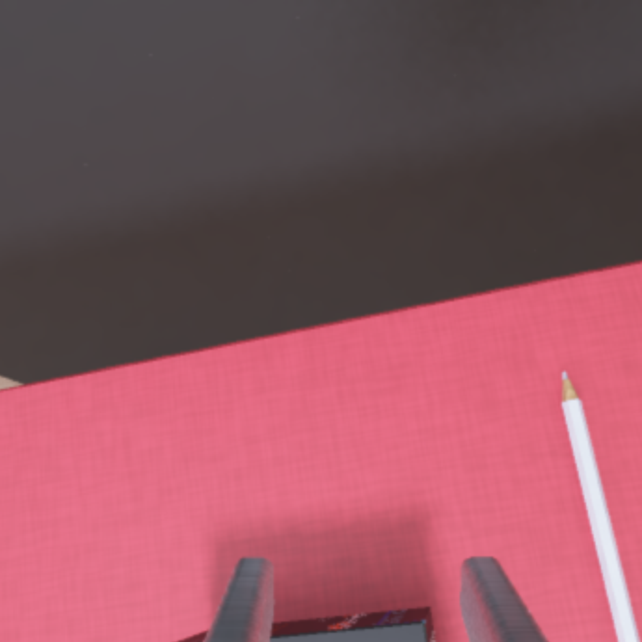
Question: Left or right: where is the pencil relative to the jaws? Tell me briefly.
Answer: My answer: right.

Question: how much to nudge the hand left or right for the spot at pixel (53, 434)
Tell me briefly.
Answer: That's 0.135 m to the left.

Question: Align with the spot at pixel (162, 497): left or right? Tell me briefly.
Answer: Left.

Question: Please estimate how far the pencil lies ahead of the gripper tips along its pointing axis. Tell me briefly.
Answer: 0.152 m more.

